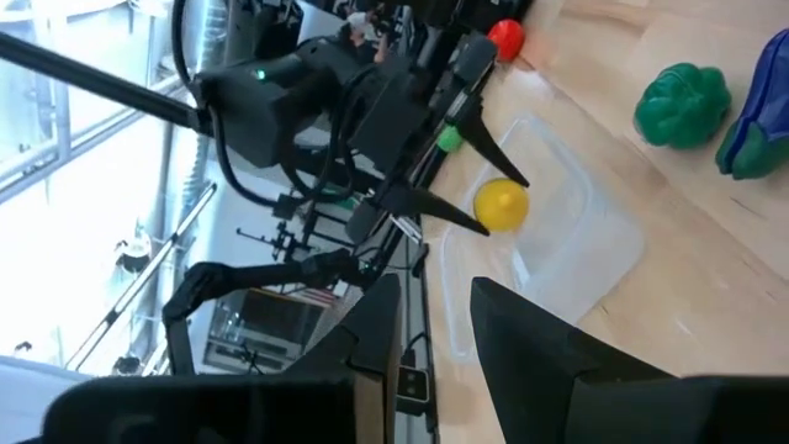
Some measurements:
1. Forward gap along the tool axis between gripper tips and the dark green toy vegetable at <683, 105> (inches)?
It's 5.6 in.
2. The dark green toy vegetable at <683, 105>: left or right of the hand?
Right, judging by the image.
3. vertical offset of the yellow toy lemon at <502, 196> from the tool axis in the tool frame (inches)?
It's 1.1 in down.
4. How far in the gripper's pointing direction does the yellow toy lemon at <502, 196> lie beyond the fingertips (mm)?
Approx. 191 mm.
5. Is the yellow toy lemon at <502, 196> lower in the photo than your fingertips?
No.
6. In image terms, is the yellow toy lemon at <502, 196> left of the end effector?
No.
